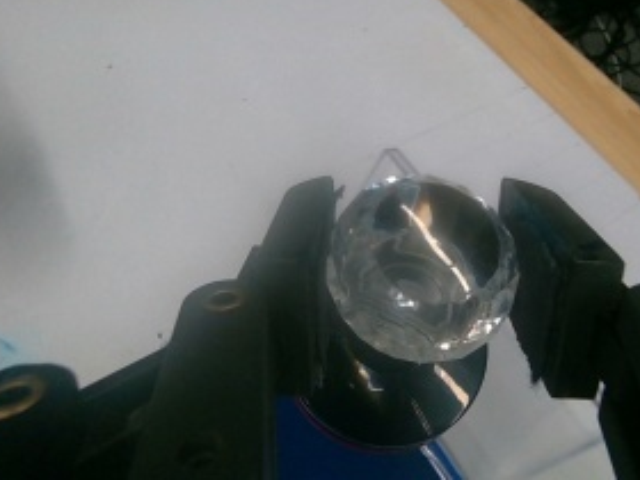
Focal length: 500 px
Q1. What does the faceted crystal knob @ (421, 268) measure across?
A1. 3.3 cm

